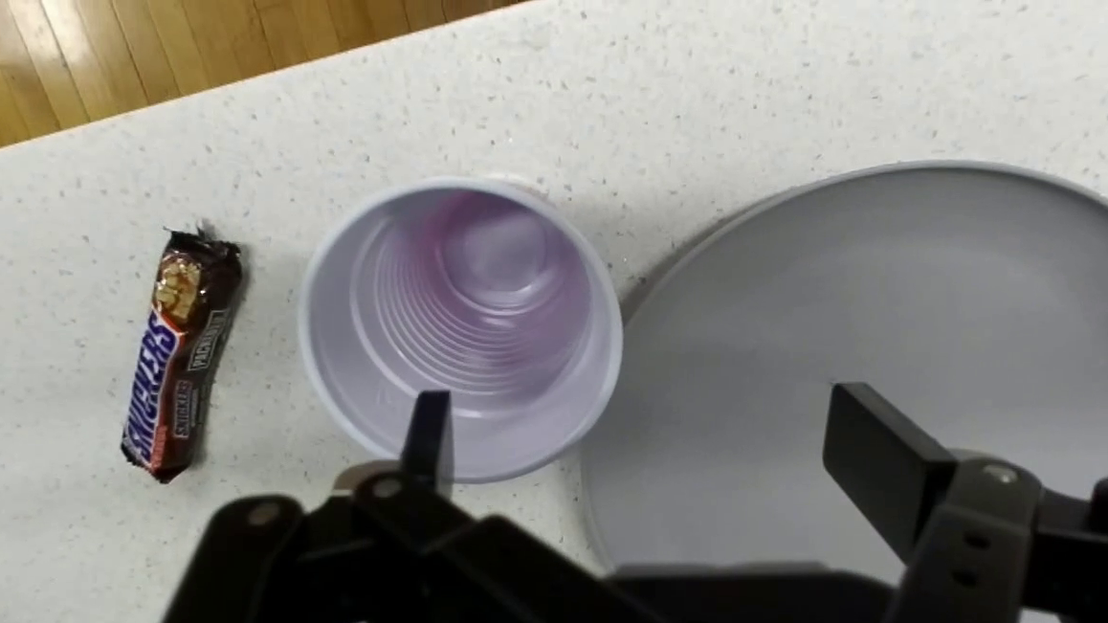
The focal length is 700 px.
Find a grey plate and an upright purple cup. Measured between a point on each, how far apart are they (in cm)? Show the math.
Grey plate: pixel (752, 287), depth: about 29.8 cm
Upright purple cup: pixel (463, 324), depth: about 29.5 cm
Offset in the image plane: about 12.4 cm
Depth offset = 29.8 - 29.5 = 0.3 cm
Straight-line distance = sqrt(offset in the image plane^2 + depth offset^2) = sqrt(12.4^2 + 0.3^2) = 12.4 cm
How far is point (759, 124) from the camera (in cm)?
27.9
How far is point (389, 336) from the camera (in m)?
0.246
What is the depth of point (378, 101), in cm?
29.3
